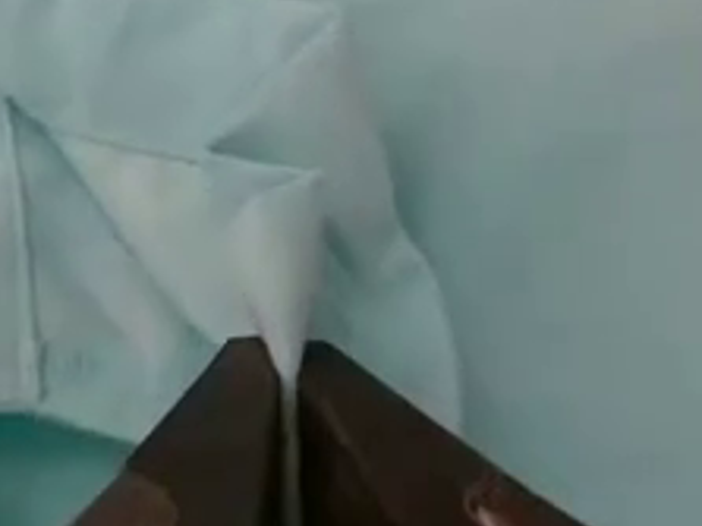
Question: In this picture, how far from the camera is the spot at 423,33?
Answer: 0.205 metres

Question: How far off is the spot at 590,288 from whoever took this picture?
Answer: 0.195 metres

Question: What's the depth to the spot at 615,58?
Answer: 0.201 metres

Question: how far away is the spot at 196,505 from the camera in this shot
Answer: 0.069 metres

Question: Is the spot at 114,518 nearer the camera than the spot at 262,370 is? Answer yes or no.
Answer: Yes

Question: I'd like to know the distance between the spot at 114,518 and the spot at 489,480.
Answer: 0.027 metres

